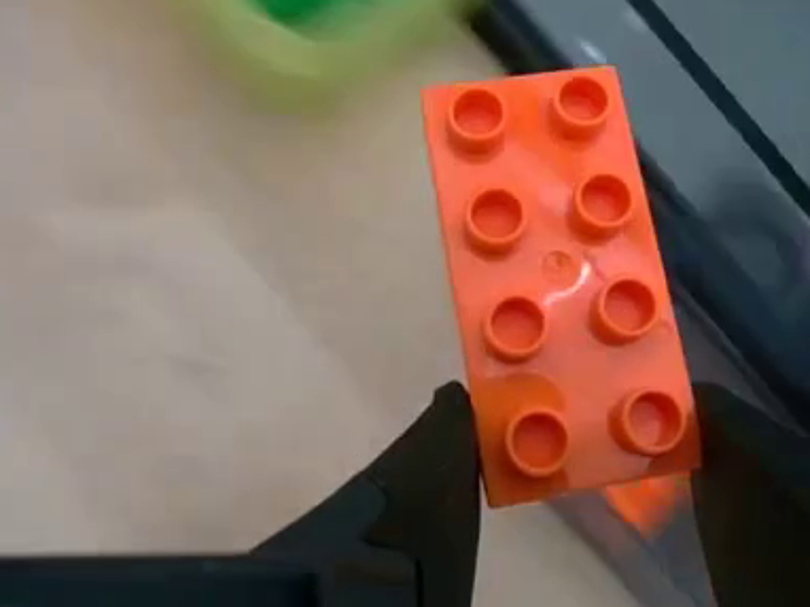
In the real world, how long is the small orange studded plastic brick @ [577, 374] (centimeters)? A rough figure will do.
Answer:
It comes to about 6cm.
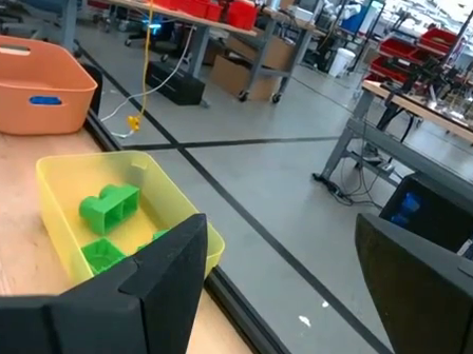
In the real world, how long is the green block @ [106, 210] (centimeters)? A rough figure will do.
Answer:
It comes to about 7cm.
